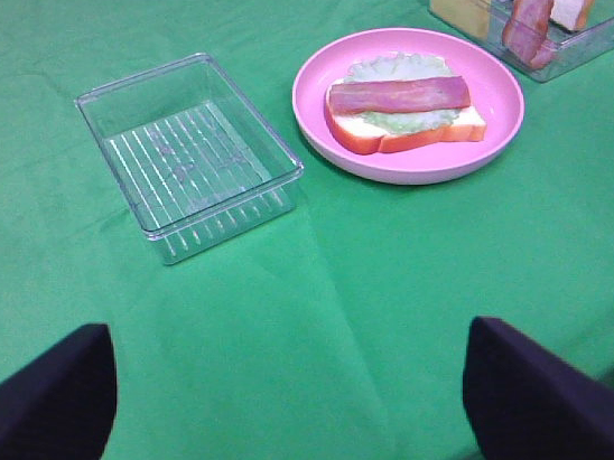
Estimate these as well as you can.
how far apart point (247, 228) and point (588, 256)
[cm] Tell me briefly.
About 26.6 cm, straight-line.

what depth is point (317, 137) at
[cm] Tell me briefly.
Looks like 51.2 cm.

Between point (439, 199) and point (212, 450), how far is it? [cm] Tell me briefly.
~26.8 cm

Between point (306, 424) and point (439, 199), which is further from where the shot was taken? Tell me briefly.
Probably point (439, 199).

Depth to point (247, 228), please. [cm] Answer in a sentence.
It's roughly 45.0 cm from the lens.

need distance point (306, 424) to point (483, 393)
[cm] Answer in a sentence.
I get 26.1 cm.

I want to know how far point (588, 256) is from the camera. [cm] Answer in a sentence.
Point (588, 256) sits about 43.6 cm away.

